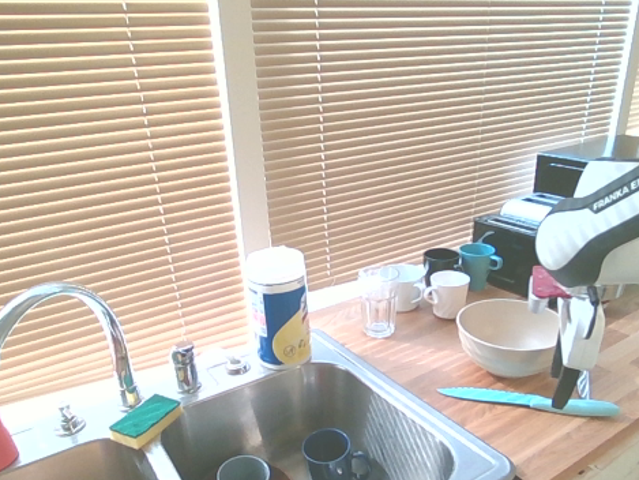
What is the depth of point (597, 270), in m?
0.57
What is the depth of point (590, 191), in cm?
66.5
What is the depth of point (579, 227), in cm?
56.0
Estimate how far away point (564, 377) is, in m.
0.74
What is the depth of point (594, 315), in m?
0.66
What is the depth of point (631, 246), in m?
0.57
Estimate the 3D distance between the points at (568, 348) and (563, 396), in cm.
11.2
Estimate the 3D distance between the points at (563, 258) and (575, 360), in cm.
17.5
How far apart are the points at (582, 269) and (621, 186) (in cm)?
9.8
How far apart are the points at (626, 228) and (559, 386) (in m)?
0.32
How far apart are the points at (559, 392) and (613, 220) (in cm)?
32.9
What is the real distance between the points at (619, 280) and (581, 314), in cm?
9.8
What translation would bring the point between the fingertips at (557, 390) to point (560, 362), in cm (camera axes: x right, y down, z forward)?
1.5, -4.0, 2.3
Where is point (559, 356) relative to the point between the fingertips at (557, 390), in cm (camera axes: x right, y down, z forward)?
1.1, -4.9, 2.0
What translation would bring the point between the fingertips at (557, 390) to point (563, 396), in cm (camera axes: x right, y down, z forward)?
-1.8, -0.3, -5.4
